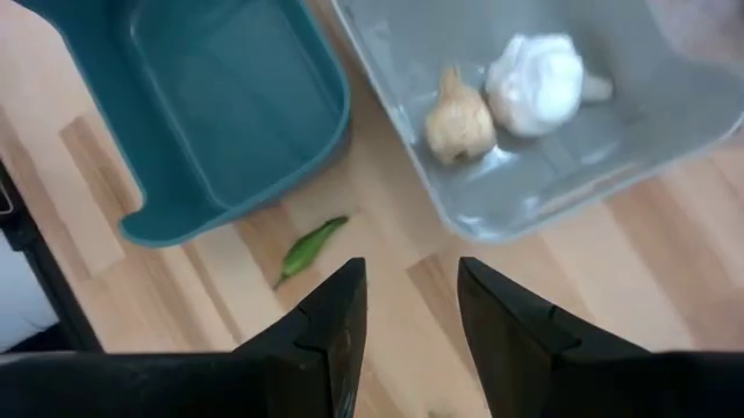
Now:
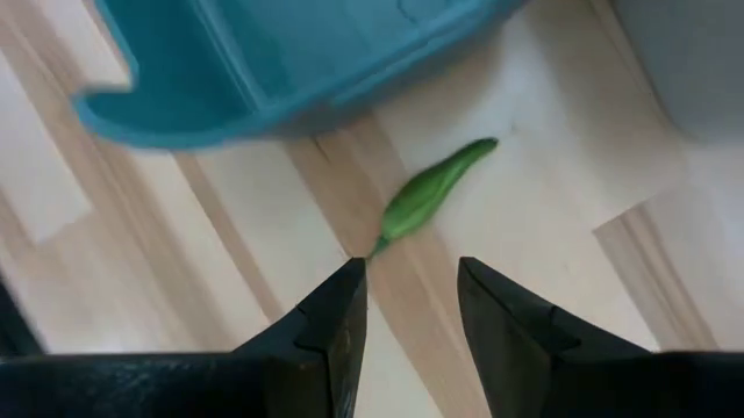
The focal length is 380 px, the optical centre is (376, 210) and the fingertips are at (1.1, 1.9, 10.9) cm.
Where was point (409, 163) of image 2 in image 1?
[299, 229]
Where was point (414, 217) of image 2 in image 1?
[297, 263]
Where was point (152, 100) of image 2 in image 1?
[155, 218]
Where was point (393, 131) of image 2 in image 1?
[290, 210]
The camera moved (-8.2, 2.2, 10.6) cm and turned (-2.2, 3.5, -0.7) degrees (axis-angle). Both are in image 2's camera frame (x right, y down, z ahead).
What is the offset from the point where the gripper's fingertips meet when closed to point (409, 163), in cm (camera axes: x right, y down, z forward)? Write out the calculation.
Match in image 1: (299, 229)
Lens distortion: small
Without the rotation = (299, 229) rotated by (2.2, -3.5, 0.7) degrees = (274, 213)
Parallax in x = 274 - 409 = -135 px
Pixels from centre = 274 - 376 = -102 px
Depth = (focal length × move right - pixels from centre × move ahead) / parallax = (380 × (-8.2) - (-102) × 10.6) / (-135) = (-3116 - (-1081.2)) / (-135) = -2034.8 / (-135) = 15.1 cm
Right of the camera = (x - centre x) × depth / focal length = (409 - 376) × 15.1 / 380 = 1.3 cm
Down from the camera = (y - centre y) × depth / focal length = (163 - 210) × 15.1 / 380 = -1.9 cm
Offset = (right, down, depth) - fingertips = (1.3, -1.9, 15.1) - (1.1, 1.9, 10.9) = (0.2, -3.8, 4.2) cm
If I closed now, would that point be between the fingertips? no
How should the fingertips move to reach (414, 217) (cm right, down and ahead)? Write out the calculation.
Match in image 1: (297, 263)
Lens distortion: small
Without the rotation = (297, 263) rotated by (2.2, -3.5, 0.7) degrees = (272, 248)
Parallax in x = 272 - 414 = -142 px
Pixels from centre = 272 - 376 = -104 px
Depth = (focal length × move right - pixels from centre × move ahead) / parallax = (380 × (-8.2) - (-104) × 10.6) / (-142) = (-3116 - (-1102.4)) / (-142) = -2013.6 / (-142) = 14.2 cm
Right of the camera = (x - centre x) × depth / focal length = (414 - 376) × 14.2 / 380 = 1.4 cm
Down from the camera = (y - centre y) × depth / focal length = (217 - 210) × 14.2 / 380 = 0.3 cm
Offset = (right, down, depth) - fingertips = (1.4, 0.3, 14.2) - (1.1, 1.9, 10.9) = (0.3, -1.6, 3.3) cm
If I closed now, would that point be between the fingertips? no
